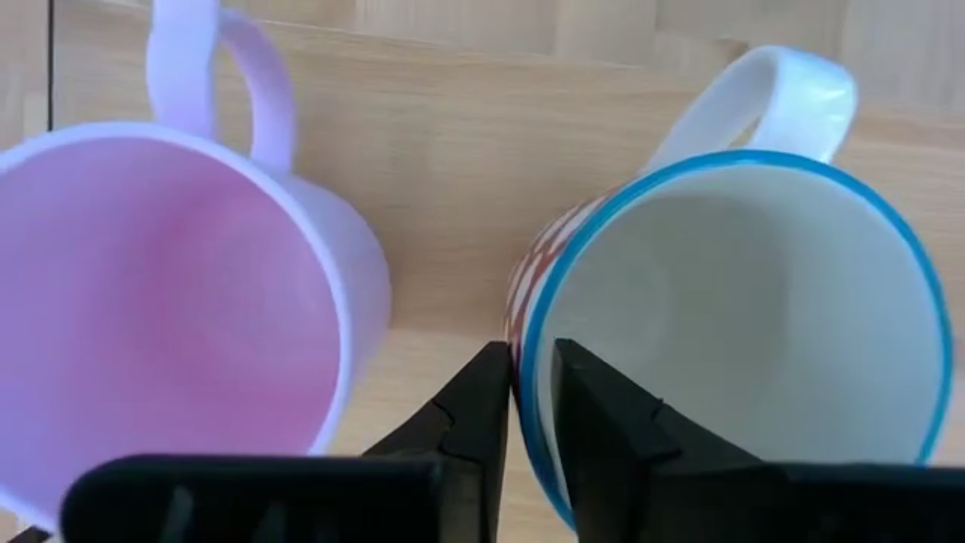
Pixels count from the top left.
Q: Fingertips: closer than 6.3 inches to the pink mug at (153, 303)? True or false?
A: true
